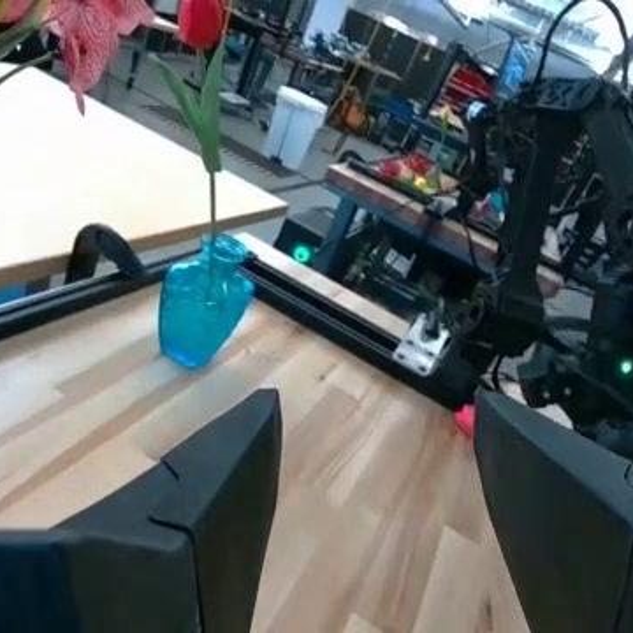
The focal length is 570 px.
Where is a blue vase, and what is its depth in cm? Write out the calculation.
Pixel: (206, 289)
Edges: (167, 356), (237, 240)
Apparent size = √((237 − 167)² + (356 − 240)²) = 135 px
Physical size ≈ 13.3 cm
Distance from the camera = focal length × physical size ÷ apparent size = 570 × 13.3 ÷ 135 = 56.2 cm
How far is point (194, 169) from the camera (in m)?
1.117
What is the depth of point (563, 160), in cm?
65.7
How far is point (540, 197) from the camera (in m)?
0.654
